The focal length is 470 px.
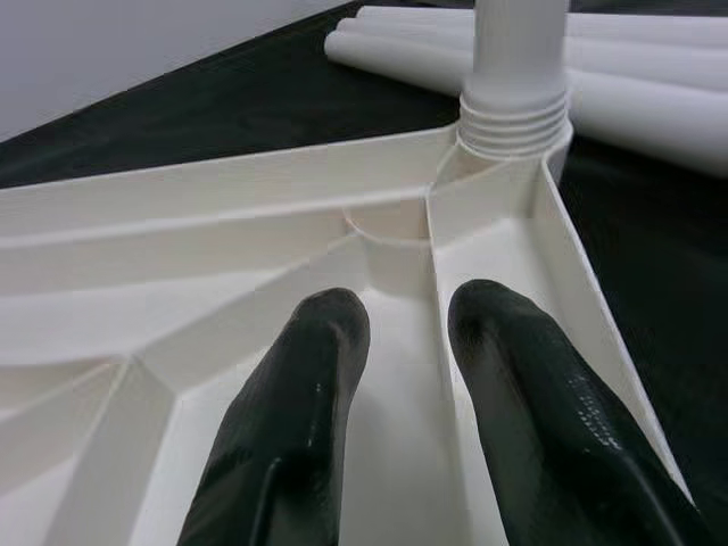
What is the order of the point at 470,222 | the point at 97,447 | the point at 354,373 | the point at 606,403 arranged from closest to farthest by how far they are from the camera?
1. the point at 606,403
2. the point at 354,373
3. the point at 97,447
4. the point at 470,222

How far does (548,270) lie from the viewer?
0.538 feet

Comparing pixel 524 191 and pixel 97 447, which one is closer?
pixel 97 447

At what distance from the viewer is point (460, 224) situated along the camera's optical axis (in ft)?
0.60

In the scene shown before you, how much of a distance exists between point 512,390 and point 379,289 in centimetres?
11.5

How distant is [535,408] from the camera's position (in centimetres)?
6.1

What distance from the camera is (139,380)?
0.507 feet

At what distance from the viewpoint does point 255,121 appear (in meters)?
0.39

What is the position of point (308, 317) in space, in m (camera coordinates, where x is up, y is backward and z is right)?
(-0.007, -0.075, -0.010)

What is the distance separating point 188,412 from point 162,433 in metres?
0.01

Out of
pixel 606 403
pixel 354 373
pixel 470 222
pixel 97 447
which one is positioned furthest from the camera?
pixel 470 222

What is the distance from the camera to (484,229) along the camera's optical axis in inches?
7.32

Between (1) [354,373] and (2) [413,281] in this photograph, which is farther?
(2) [413,281]

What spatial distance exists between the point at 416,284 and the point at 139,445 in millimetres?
109

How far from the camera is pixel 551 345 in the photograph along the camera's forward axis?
2.69 inches

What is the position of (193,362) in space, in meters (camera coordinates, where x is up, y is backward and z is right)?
(-0.032, -0.165, -0.062)

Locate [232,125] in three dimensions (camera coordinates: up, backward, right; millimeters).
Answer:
(127, -394, -116)

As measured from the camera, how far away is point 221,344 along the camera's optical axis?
166 mm

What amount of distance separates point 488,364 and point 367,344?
0.03 m

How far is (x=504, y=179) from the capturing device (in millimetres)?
183

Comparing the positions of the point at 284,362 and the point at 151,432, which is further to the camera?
the point at 151,432
